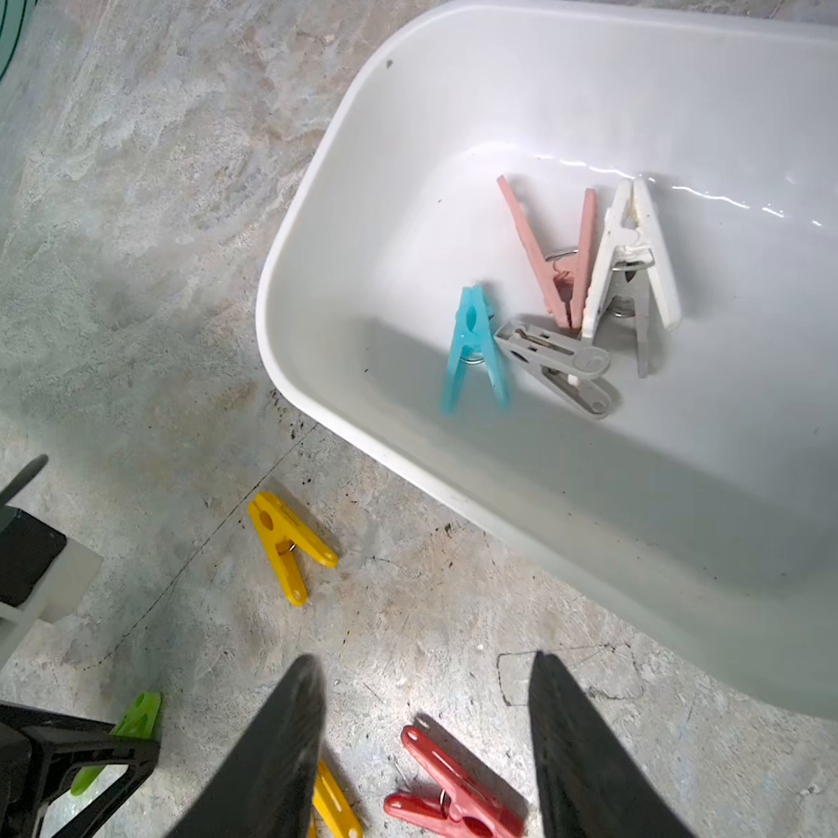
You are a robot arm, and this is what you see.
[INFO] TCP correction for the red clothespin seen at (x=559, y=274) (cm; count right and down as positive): 6.2, -4.6
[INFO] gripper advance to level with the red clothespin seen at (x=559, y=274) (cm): 14.8
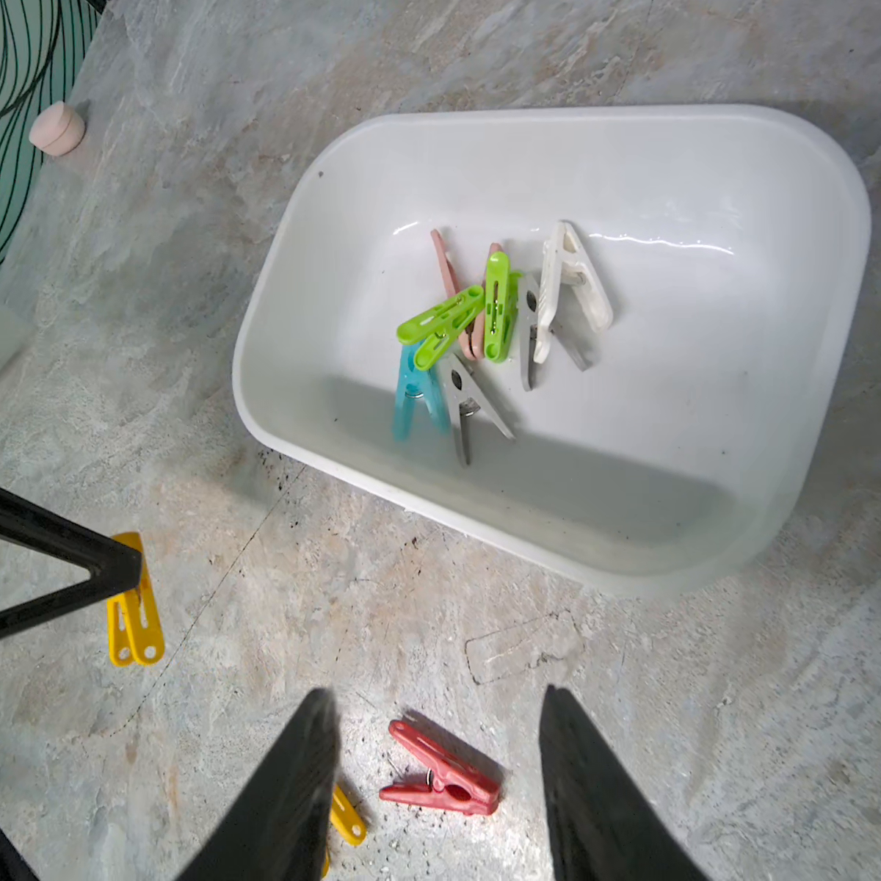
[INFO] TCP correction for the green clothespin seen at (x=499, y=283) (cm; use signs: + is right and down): 3.5, -4.1
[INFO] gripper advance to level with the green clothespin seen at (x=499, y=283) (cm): 19.1
